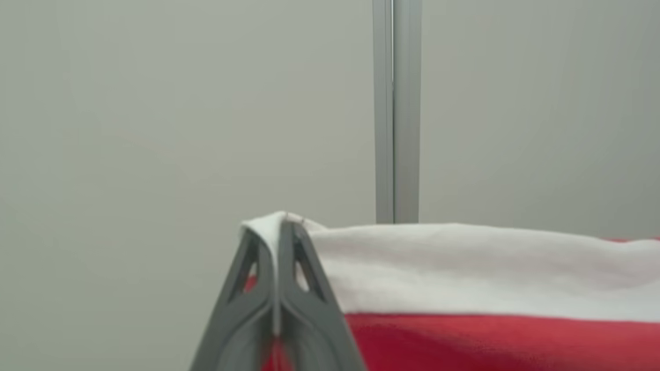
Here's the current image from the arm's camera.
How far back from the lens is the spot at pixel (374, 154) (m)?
Its depth is about 0.634 m.
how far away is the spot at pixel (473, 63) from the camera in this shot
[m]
The depth is 0.634 m.
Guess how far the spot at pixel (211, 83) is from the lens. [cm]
The depth is 55.1 cm.
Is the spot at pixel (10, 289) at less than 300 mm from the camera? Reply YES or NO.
NO
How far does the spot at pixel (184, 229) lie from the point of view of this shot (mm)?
I'd say 567 mm.
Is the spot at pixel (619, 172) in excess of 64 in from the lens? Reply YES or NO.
NO
